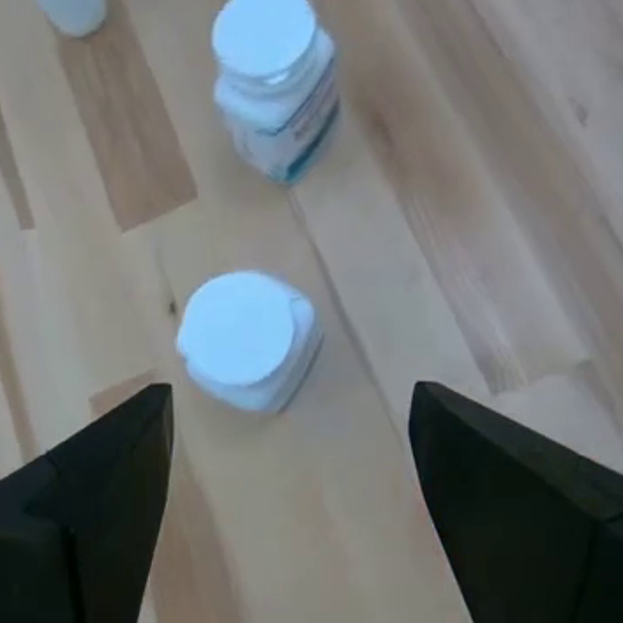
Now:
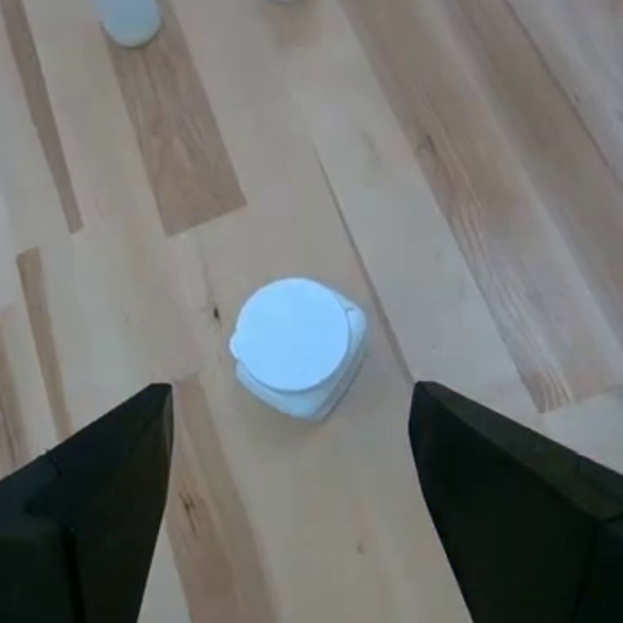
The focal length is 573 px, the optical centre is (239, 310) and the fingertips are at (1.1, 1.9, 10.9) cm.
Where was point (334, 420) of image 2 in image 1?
[291, 412]
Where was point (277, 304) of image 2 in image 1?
[223, 298]
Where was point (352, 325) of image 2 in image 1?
[297, 316]
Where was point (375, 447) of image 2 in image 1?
[332, 438]
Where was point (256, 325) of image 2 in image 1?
[203, 320]
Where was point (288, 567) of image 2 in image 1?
[252, 561]
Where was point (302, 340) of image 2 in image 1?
[248, 333]
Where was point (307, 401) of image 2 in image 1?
[260, 394]
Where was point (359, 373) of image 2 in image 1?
[314, 362]
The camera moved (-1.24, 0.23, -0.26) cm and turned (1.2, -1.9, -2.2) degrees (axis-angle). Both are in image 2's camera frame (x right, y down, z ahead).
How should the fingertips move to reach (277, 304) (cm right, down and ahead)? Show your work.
Same point in image 1: (223, 298)
Lens distortion: small
Corrected for the turn = (223, 298) rotated by (-1.2, 1.9, 2.2) degrees = (242, 310)
Disparity in x = 242 - 277 = -35 px
Pixels from centre = 242 - 239 = 3 px
Depth = (focal length * move right - pixels from centre * move ahead) / disparity = (573 * (-1.24) - 3 * (-0.26)) / (-35) = (-710.52 - (-0.78)) / (-35) = -709.74 / (-35) = 20.3 cm
Right of the camera = (x - centre x) * depth / focal length = (277 - 239) * 20.3 / 573 = 1.3 cm
Down from the camera = (y - centre y) * depth / focal length = (304 - 310) * 20.3 / 573 = -0.2 cm
From the fingertips = (right, down, depth) - fingertips = (1.3, -0.2, 20.3) - (1.1, 1.9, 10.9) = (0.2, -2.1, 9.4) cm
Between the fingers? no
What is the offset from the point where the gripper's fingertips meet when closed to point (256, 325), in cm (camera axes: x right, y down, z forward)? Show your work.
Same point in image 1: (203, 320)
Lens distortion: small
Corrected for the turn = (203, 320) rotated by (-1.2, 1.9, 2.2) degrees = (221, 331)
Disparity in x = 221 - 256 = -35 px
Pixels from centre = 221 - 239 = -18 px
Depth = (focal length * move right - pixels from centre * move ahead) / disparity = (573 * (-1.24) - (-18) * (-0.26)) / (-35) = (-710.52 - 4.68) / (-35) = -715.2 / (-35) = 20.4 cm
Right of the camera = (x - centre x) * depth / focal length = (256 - 239) * 20.4 / 573 = 0.6 cm
Down from the camera = (y - centre y) * depth / focal length = (325 - 310) * 20.4 / 573 = 0.5 cm
From the fingertips = (right, down, depth) - fingertips = (0.6, 0.5, 20.4) - (1.1, 1.9, 10.9) = (-0.5, -1.4, 9.5) cm
Between the fingers? no
